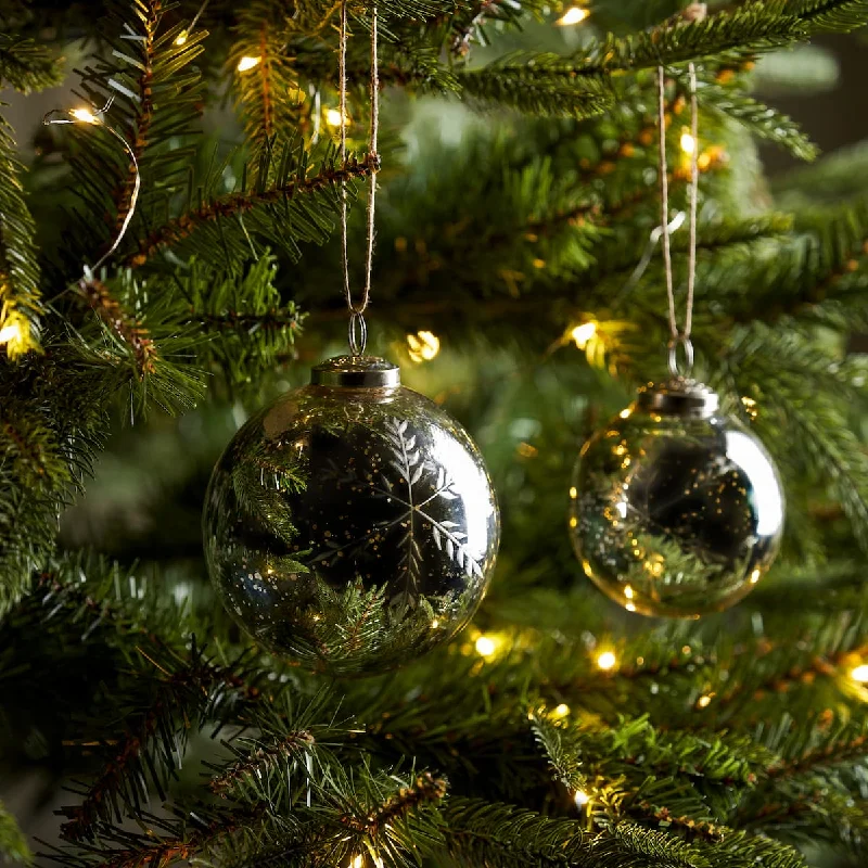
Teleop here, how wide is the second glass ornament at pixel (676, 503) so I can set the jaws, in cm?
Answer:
6.4 centimetres
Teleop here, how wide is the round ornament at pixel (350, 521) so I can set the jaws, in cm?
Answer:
8.1 centimetres
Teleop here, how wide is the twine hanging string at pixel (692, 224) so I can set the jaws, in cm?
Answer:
1.1 centimetres
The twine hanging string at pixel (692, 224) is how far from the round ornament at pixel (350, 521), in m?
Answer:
0.167 metres
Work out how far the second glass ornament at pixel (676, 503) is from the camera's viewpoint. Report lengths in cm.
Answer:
43.0 centimetres
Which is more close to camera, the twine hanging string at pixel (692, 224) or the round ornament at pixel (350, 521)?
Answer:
the round ornament
